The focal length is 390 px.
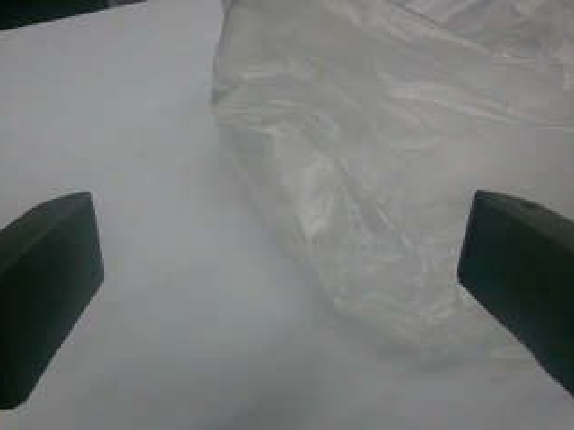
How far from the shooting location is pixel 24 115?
0.246 meters

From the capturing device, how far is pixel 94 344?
0.479ft

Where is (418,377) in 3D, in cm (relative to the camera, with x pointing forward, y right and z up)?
(14.4, 4.7, -5.9)

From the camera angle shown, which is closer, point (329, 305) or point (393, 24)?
point (393, 24)

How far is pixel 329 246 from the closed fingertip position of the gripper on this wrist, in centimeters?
4.8

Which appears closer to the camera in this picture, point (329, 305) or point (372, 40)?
point (372, 40)

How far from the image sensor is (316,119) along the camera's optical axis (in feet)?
0.560

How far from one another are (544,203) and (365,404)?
4.03 inches

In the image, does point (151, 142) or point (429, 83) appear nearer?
point (429, 83)

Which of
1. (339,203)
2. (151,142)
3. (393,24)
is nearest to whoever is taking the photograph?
(393,24)

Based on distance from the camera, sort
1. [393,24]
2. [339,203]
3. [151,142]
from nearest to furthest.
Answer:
[393,24] < [339,203] < [151,142]

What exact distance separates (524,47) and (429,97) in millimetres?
224

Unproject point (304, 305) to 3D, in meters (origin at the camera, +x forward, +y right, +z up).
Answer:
(0.161, 0.007, -0.037)

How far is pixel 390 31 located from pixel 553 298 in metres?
0.100

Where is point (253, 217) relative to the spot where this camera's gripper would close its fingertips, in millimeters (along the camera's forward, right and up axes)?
(81, -17, 1)

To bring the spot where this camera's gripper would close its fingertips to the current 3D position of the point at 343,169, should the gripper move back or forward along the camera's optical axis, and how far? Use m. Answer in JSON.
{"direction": "forward", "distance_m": 0.051}

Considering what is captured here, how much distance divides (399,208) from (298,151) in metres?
0.052

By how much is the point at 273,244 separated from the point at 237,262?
0.019 m

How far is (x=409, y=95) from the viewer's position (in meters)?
0.143

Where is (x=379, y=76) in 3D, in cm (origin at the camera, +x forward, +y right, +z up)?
(14.3, 3.3, 5.0)

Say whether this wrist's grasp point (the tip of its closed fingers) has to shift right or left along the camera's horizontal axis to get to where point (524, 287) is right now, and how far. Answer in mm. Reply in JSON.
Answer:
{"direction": "right", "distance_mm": 48}

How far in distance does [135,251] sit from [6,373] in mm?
120

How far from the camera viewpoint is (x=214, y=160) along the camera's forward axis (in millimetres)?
221

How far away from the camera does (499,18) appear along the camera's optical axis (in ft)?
0.938

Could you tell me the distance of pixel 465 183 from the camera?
0.166m

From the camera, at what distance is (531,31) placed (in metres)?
0.305

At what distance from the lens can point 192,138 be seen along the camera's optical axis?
0.770 feet
